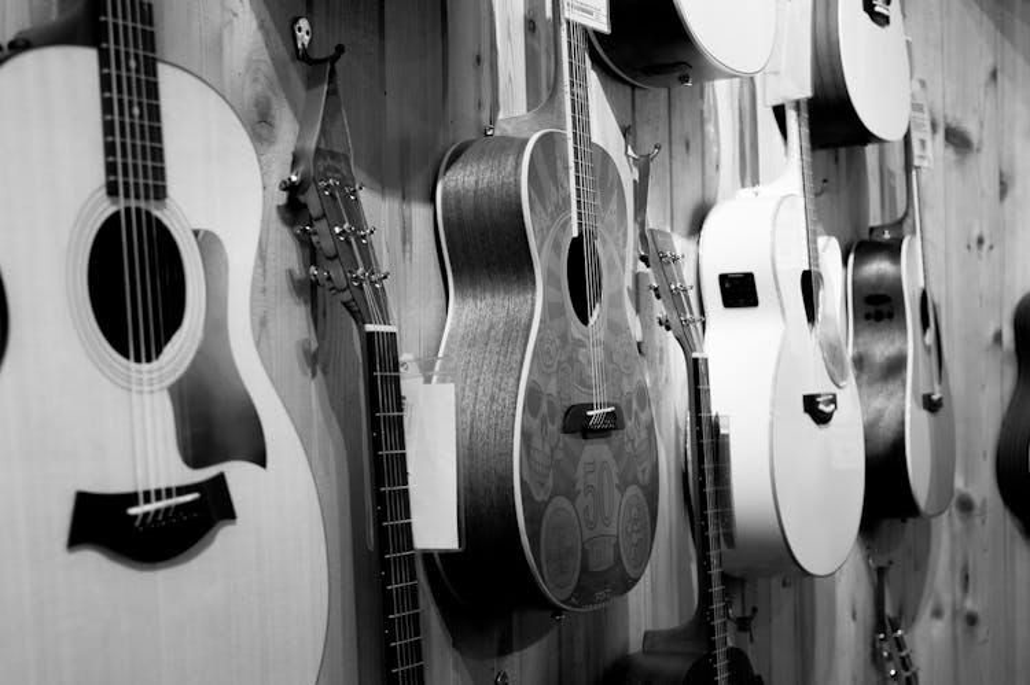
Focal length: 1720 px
- the guitar string @ 584,199 camera depth: 6.4 feet.
- the acoustic guitar @ 782,372 z distance from camera: 7.3 feet.
- closer to camera (the white hang tag @ 431,463 vs the dark wood guitar @ 900,369): The white hang tag.
- closer to camera (the spot at pixel 61,551 vs the price tag @ 920,128): The spot at pixel 61,551.
- the spot at pixel 173,549 depth estimate: 5.0 feet.
